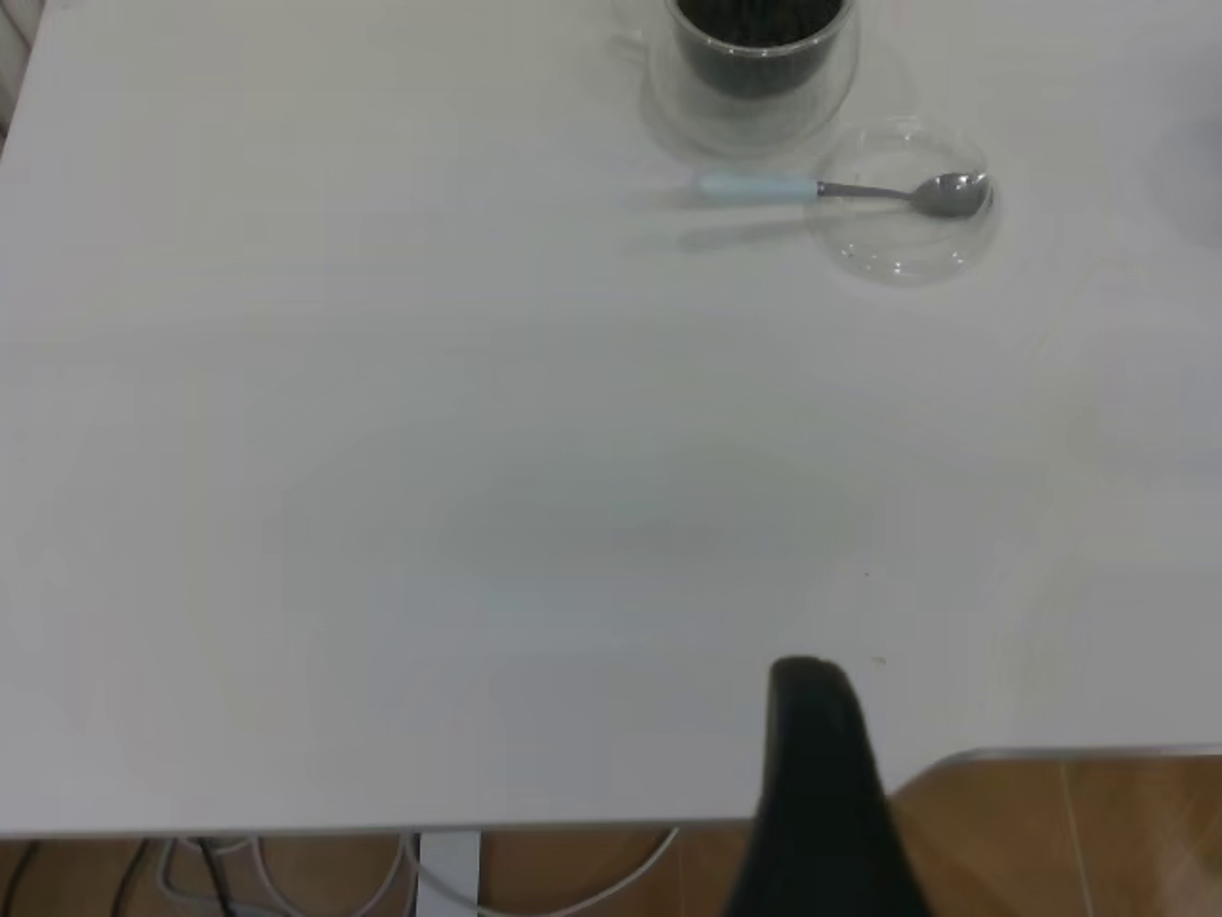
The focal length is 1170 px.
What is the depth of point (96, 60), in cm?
62.0
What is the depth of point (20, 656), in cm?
48.3
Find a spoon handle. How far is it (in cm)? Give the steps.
Pixel: (732, 190)
Edges: (695, 188), (909, 195)
Size in the image = √((909 − 695)² + (195 − 188)²) = 214 px
True size ≈ 10.3 cm
Distance = focal length × true size ÷ size in the image = 1170 × 10.3 ÷ 214 = 56.3 cm
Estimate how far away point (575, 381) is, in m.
0.531
